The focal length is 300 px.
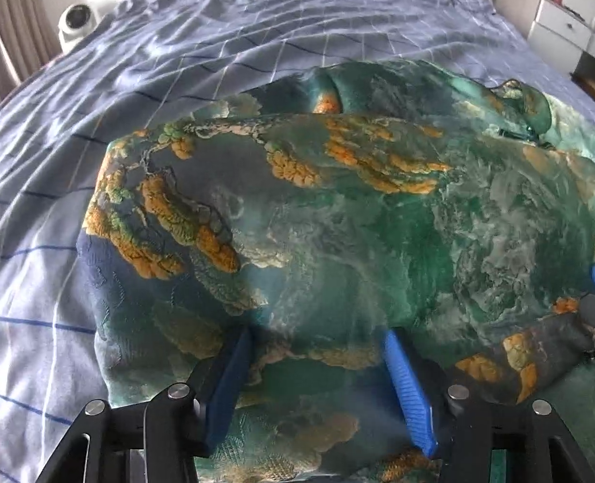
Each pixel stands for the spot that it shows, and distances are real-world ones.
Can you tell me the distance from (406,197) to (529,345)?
8.6 centimetres

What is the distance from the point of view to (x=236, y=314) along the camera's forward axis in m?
0.106

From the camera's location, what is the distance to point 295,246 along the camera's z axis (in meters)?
0.114

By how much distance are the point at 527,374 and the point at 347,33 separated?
0.431 m

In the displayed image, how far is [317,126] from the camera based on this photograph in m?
0.140

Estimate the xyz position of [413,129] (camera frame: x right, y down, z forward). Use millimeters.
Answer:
(61, -61, 144)

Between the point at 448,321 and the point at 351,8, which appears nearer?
the point at 448,321

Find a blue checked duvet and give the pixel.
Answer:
(52, 180)

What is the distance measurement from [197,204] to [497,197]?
0.140 metres

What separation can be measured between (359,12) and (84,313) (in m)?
0.724

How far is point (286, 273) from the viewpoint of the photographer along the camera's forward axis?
0.111 meters

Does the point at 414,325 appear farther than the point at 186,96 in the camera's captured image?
No

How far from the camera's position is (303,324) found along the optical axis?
0.104 metres

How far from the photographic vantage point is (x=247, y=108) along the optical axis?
0.590 feet

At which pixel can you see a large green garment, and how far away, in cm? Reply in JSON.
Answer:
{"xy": [366, 228], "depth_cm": 11.7}

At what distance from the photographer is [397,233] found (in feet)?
0.385

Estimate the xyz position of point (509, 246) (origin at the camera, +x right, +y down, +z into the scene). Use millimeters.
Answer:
(99, 1, 115)

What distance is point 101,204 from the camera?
10.9 cm

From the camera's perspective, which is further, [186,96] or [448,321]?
[186,96]
